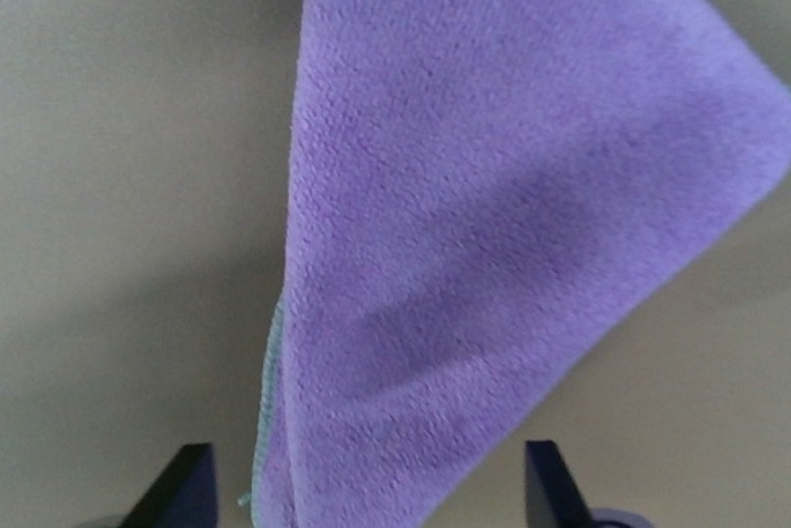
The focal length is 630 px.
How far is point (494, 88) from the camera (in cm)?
16.3
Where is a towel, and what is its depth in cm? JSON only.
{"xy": [533, 122], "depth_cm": 16.6}
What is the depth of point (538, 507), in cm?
13.4
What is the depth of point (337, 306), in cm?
18.0
